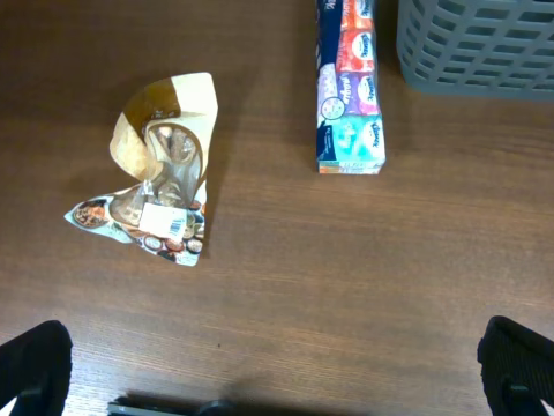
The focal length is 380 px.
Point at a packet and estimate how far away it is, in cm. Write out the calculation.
Location: (149, 215)
Edges: (130, 242), (190, 74)
Size in pixels = √((190 - 130)² + (242 - 74)²) = 178 px
Physical size ≈ 19.9 cm
Depth = focal length · physical size / size in pixels = 380 · 19.9 / 178 = 42.5 cm
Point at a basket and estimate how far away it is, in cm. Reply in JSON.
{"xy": [531, 50], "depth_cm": 34.8}
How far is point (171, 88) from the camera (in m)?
0.421
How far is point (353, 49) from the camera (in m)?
0.423
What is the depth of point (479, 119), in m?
0.456
